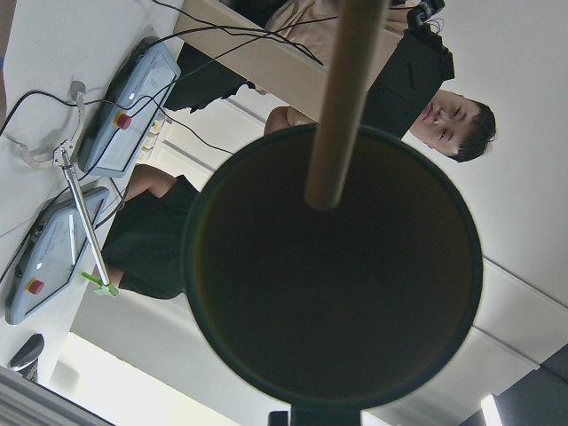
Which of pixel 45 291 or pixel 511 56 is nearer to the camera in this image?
pixel 45 291

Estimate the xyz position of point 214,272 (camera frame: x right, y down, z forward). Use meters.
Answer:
(-0.023, 0.018, 0.134)

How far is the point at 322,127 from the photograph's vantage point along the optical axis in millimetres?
102

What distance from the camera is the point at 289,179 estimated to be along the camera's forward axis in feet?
0.463

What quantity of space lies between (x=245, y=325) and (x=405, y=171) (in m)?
0.075

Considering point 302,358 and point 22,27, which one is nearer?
point 302,358

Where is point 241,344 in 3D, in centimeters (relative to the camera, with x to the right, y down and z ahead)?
(-1.4, 4.1, 13.1)

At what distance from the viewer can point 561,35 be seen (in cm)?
188.6

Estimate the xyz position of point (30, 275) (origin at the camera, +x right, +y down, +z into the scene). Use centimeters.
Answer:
(-49.7, 11.8, 80.7)

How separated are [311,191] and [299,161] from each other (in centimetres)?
2.7

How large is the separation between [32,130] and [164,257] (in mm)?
1032

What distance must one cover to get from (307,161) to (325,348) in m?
0.067

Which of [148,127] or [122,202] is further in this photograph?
[122,202]

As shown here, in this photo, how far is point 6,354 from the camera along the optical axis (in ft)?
3.295

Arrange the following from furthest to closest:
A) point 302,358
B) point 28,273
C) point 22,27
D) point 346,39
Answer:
point 28,273, point 22,27, point 302,358, point 346,39

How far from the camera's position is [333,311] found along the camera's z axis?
160 millimetres

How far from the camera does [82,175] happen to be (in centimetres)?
81.3

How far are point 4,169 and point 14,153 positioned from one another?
0.085 ft

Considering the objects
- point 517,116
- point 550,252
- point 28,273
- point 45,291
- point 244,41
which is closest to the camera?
point 28,273

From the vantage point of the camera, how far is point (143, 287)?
1.651 m

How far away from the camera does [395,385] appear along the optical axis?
0.120 metres

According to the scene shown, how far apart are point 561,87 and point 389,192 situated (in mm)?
2321

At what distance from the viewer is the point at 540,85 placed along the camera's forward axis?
1980 mm
